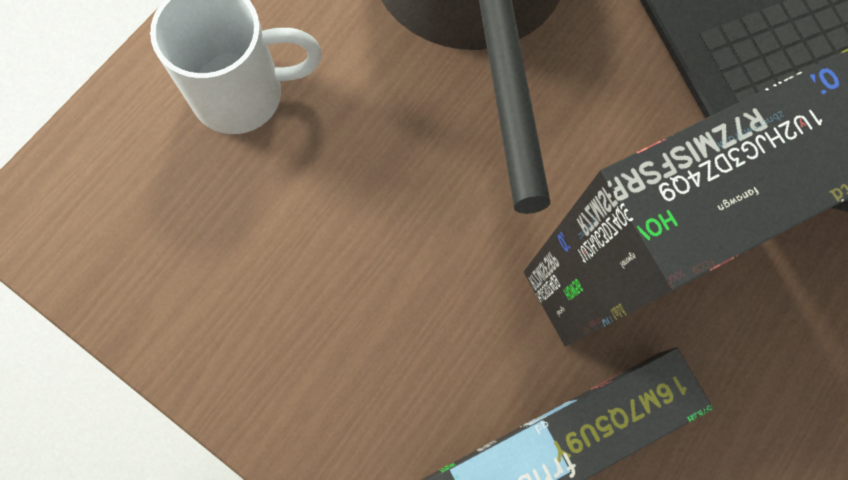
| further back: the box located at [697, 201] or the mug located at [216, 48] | mug |
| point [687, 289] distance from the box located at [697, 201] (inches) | 9.0 |
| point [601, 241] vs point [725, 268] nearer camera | point [601, 241] |
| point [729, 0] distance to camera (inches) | 22.9 |
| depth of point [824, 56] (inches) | 22.5 |
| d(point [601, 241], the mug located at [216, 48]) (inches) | 13.7 |
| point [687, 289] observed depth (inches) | 20.9 |
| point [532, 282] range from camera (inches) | 20.5 |
